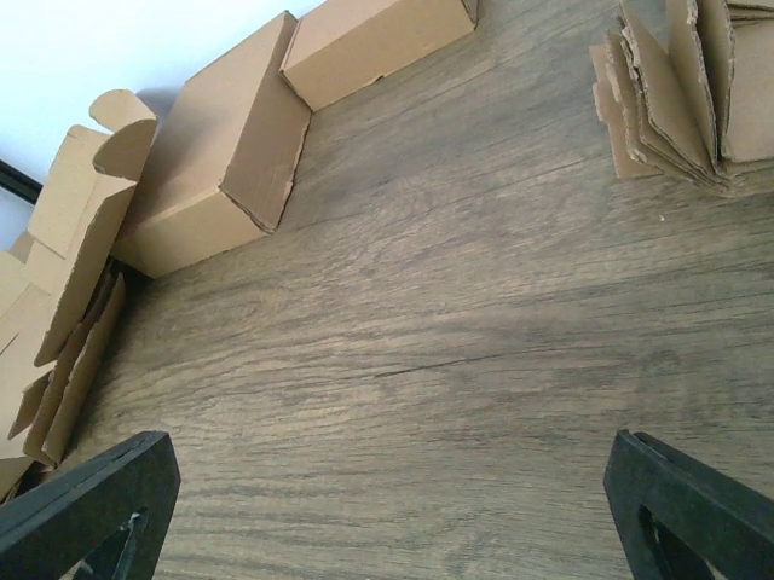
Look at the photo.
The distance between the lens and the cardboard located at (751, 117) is 18.0 cm.
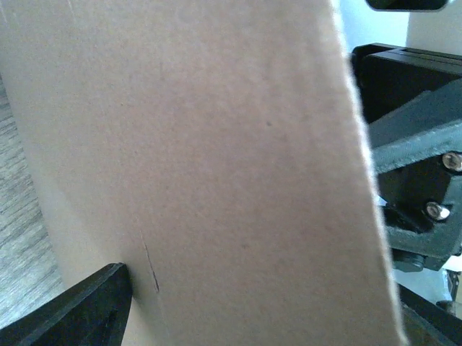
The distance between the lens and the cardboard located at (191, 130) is 5.5 cm.
